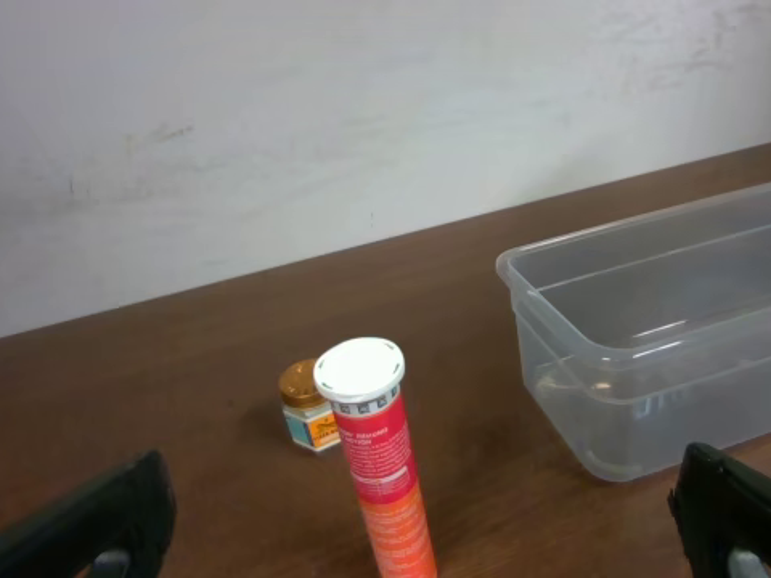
Drag the container at pixel (757, 320) horizontally toward the nearest side edge of the frame. Which of its sides is at the back, right or left? -> left
If the container at pixel (757, 320) were shoved to the left across the picture, would it head toward the middle or the edge? -> the middle
